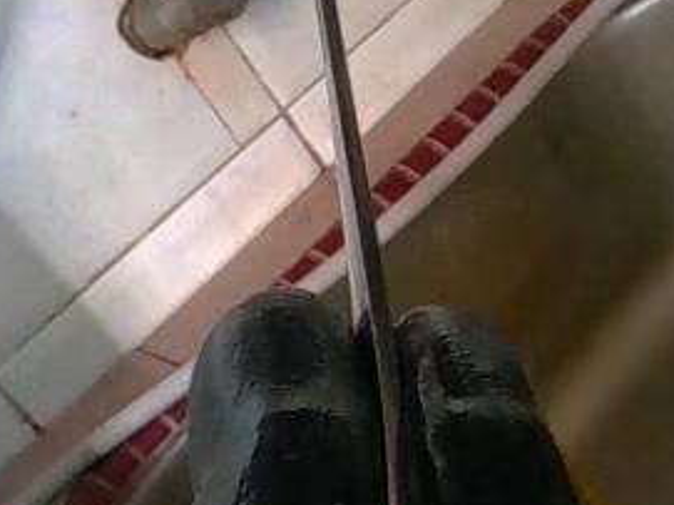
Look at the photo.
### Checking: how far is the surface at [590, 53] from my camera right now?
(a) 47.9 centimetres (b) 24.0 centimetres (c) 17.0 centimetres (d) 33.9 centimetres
a

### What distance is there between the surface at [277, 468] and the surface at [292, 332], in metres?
0.023 metres

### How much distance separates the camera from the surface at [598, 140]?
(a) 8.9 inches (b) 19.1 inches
b

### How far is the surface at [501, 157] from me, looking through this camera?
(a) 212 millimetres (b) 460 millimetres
b

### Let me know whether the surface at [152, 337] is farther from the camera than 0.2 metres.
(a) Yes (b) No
a

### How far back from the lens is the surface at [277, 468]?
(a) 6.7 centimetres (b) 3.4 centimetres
a

